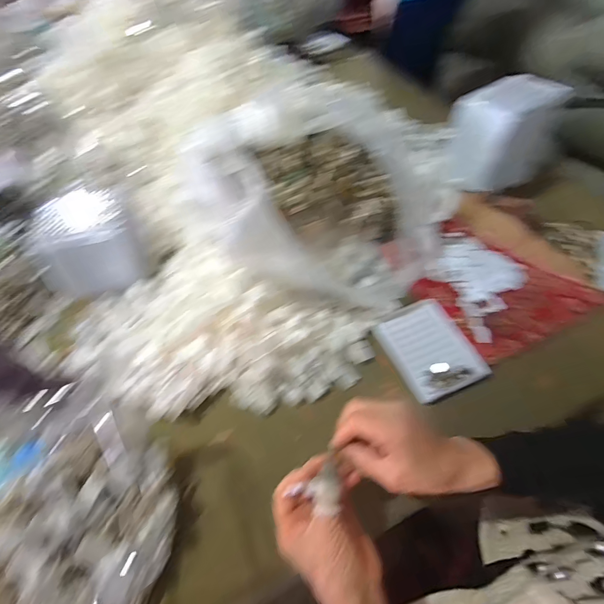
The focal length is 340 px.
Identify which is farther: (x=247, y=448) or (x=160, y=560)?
(x=247, y=448)

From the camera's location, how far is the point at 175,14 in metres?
1.125

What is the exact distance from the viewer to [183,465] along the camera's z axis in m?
0.412

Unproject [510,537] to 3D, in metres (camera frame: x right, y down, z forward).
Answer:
(0.235, 0.266, 0.383)

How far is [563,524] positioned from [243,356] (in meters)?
0.412

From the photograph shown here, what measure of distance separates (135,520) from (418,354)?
38.5cm

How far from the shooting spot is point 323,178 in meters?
0.485

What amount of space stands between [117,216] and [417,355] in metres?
0.495

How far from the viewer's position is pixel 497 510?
41.2 cm

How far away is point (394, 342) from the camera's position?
482 mm

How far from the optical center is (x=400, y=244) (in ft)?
1.848

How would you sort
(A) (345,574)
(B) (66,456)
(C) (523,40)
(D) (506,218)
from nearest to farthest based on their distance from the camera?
(A) (345,574), (B) (66,456), (D) (506,218), (C) (523,40)

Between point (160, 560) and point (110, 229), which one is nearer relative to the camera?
point (160, 560)

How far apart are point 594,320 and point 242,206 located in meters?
0.525

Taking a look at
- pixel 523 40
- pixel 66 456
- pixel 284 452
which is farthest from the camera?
pixel 523 40

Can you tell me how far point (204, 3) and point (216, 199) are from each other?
1.062 metres

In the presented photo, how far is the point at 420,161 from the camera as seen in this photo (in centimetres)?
73.1

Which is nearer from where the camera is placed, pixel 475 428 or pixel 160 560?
pixel 160 560

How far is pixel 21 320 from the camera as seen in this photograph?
1.850ft

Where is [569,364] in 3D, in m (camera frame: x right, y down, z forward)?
(0.377, 0.089, 0.479)

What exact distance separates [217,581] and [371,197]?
0.528 m

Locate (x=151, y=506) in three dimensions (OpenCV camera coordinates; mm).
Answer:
(-161, 218, 363)

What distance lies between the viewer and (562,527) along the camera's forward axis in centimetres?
37.3
